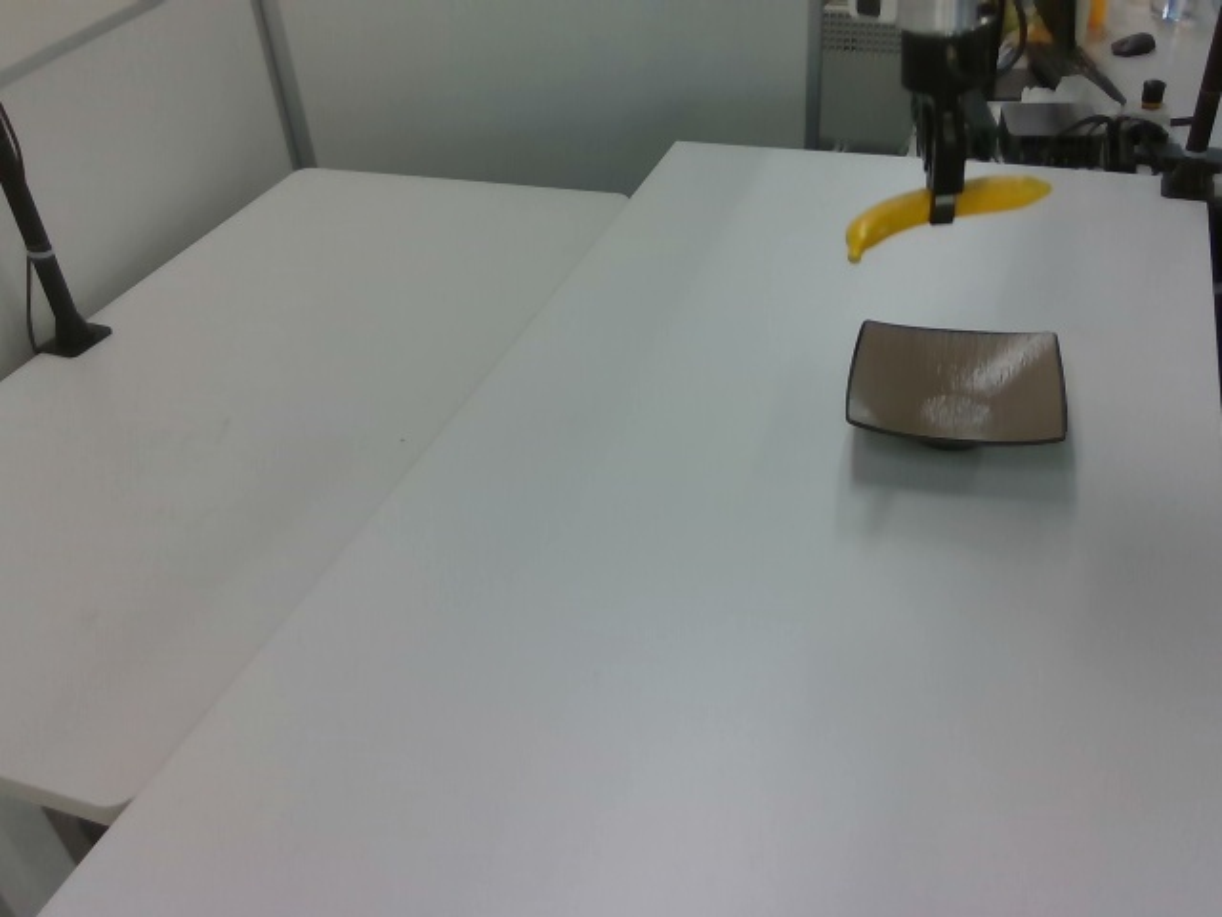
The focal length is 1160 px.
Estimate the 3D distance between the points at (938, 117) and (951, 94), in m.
0.02
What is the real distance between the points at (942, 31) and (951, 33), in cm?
0.8
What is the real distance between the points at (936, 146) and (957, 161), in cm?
2.7
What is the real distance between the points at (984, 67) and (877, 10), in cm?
10.7
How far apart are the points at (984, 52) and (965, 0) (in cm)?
5.8
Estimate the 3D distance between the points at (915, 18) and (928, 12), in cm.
1.4
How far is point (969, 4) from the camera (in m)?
0.97
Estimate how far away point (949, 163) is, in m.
1.03
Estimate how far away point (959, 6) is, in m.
0.98
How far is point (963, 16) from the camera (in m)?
0.98
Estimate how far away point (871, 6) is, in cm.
104.2
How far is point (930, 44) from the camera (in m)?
1.00
